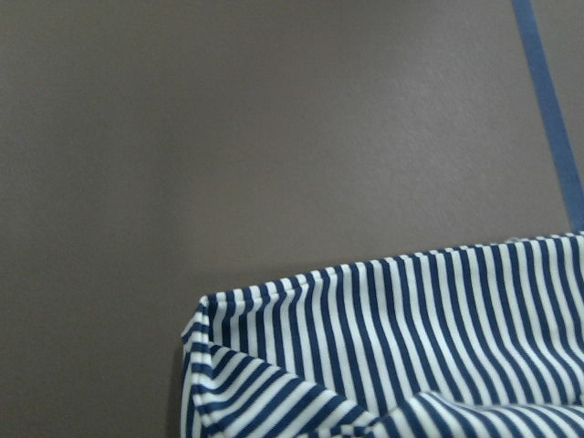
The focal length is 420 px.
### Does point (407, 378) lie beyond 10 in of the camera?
no

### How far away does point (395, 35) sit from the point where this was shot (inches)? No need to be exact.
around 8 in

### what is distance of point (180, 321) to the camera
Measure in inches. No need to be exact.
around 6 in

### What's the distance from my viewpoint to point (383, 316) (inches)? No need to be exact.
around 6 in

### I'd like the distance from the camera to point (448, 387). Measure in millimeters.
around 151 mm

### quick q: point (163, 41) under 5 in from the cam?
no

